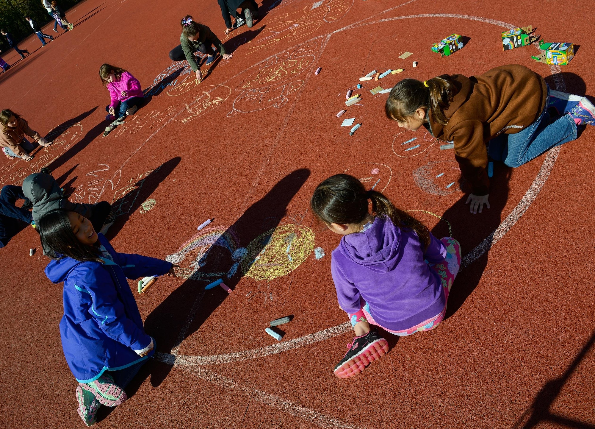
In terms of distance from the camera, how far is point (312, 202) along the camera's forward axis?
2.55m

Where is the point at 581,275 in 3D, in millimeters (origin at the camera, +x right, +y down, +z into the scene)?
(2236, 481, 2918)

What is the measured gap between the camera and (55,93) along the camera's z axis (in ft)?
39.3

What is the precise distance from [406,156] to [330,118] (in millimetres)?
1587

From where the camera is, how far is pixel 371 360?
120 inches

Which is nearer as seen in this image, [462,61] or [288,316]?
[288,316]

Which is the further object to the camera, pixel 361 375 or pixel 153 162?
pixel 153 162

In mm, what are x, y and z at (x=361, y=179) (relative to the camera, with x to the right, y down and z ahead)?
(770, -422, 4488)

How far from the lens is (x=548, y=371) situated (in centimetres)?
258

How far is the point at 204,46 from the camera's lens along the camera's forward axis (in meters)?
8.42

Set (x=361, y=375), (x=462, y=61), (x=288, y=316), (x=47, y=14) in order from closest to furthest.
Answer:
(x=361, y=375) → (x=288, y=316) → (x=462, y=61) → (x=47, y=14)

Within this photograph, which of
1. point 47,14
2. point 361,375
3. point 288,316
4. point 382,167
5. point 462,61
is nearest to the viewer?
point 361,375

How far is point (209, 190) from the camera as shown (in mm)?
5539

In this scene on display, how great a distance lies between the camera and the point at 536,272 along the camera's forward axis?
3070 millimetres

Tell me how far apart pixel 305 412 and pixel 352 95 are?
450 centimetres

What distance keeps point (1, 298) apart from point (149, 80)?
607cm

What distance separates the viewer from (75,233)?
3254mm

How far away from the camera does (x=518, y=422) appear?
2459mm

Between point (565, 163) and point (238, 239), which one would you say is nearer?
point (565, 163)

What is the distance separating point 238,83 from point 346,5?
310 centimetres

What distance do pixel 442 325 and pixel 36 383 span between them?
14.9 ft

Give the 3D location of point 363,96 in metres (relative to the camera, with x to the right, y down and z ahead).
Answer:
(1.01, -1.79, 5.63)

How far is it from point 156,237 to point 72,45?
49.9ft
